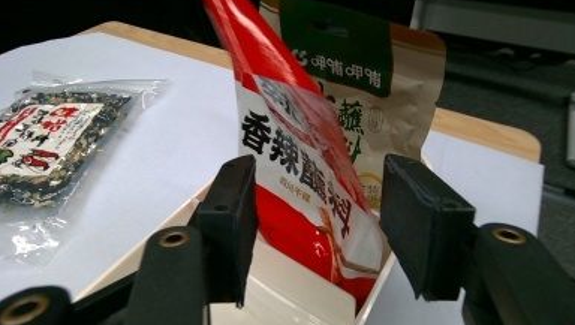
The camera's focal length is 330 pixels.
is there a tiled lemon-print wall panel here no
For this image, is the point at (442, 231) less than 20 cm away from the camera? yes
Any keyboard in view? no
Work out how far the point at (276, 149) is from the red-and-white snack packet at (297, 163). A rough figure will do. 2 cm
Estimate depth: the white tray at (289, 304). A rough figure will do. 22 cm
